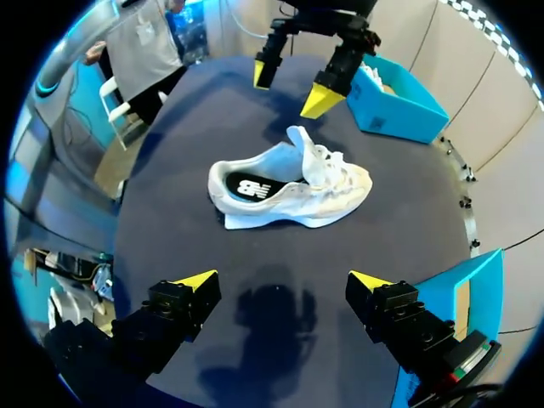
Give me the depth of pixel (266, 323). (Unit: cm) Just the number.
25.8
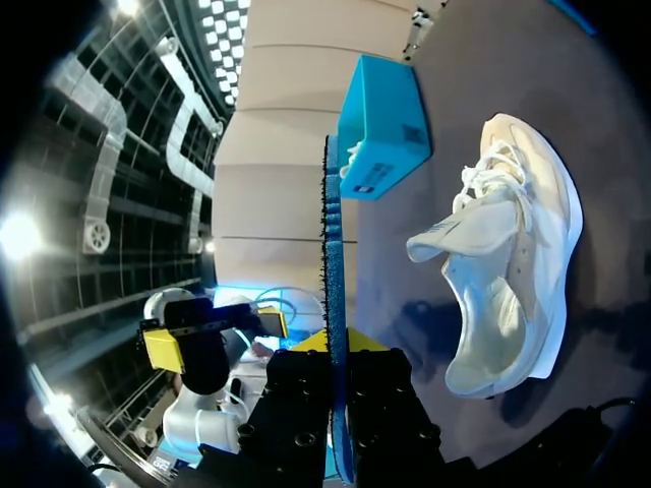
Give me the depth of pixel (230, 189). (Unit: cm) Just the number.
170.6
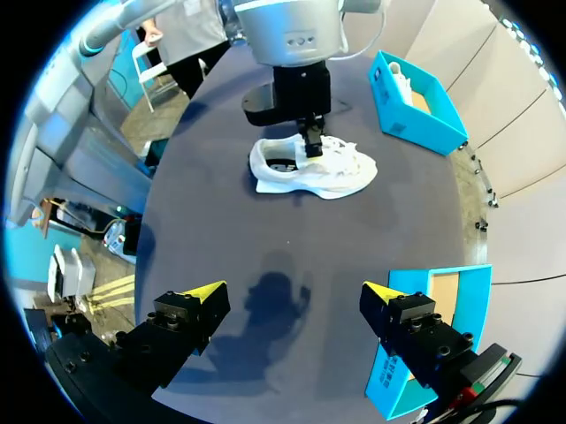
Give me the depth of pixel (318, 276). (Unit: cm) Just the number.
38.3
